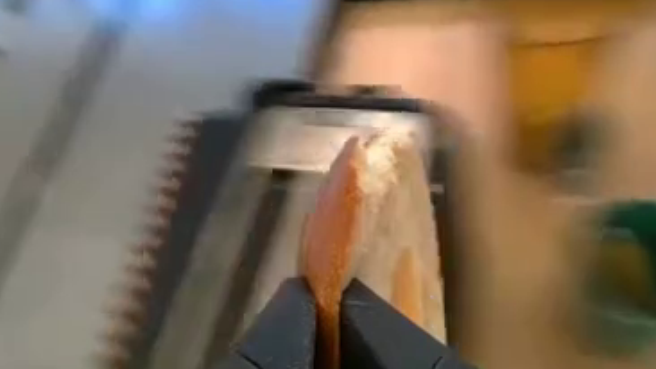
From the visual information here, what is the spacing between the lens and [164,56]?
2.039m

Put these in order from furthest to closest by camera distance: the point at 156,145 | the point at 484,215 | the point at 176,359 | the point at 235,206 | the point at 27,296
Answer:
1. the point at 156,145
2. the point at 27,296
3. the point at 484,215
4. the point at 235,206
5. the point at 176,359

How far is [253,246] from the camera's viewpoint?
0.300 m

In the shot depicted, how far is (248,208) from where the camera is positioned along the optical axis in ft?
1.025

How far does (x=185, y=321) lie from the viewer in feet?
0.926

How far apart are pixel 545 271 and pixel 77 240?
1535 mm

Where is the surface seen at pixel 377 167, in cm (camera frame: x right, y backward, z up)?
(0.9, -11.3, 0.3)

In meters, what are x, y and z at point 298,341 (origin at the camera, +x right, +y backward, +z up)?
(-0.004, -0.077, -0.021)

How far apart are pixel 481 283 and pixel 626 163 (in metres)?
0.150

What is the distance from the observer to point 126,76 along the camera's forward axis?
2030 millimetres

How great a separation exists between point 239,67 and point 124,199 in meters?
0.581

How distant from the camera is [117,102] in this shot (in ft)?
6.448

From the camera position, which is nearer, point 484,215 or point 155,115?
point 484,215

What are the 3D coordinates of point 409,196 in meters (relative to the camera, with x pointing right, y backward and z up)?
(0.017, -0.126, -0.003)

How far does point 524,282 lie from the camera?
44.4 centimetres

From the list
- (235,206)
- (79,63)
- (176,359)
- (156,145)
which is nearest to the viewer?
(176,359)

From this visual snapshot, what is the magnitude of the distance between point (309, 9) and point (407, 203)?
6.473ft

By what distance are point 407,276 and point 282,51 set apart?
6.098ft

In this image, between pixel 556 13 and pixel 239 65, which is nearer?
pixel 556 13

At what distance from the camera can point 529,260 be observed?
1.481 ft

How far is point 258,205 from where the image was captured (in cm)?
31.3

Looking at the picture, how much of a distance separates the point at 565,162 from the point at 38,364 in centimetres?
146.9

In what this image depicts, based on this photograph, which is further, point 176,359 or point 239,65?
point 239,65
